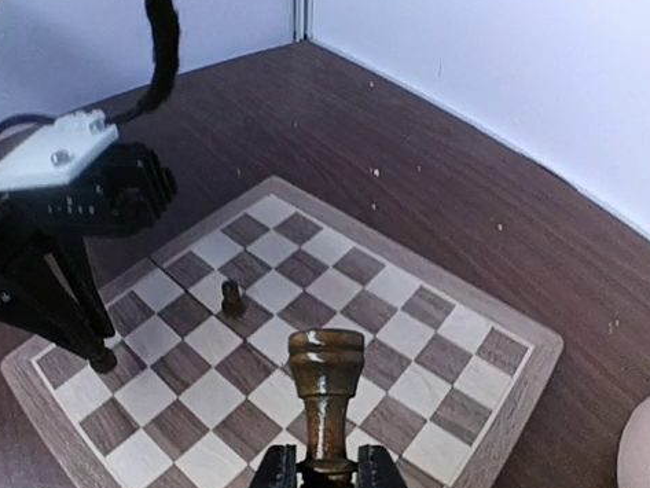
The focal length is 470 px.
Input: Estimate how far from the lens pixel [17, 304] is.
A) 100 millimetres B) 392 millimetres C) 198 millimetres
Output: C
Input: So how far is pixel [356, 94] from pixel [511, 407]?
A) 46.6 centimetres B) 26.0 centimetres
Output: A
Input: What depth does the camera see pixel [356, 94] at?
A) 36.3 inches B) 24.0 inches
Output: B
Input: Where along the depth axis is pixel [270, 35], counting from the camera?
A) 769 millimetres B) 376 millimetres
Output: A
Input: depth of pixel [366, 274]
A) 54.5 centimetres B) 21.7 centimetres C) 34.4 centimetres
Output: C
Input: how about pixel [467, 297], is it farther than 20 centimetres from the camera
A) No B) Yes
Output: B
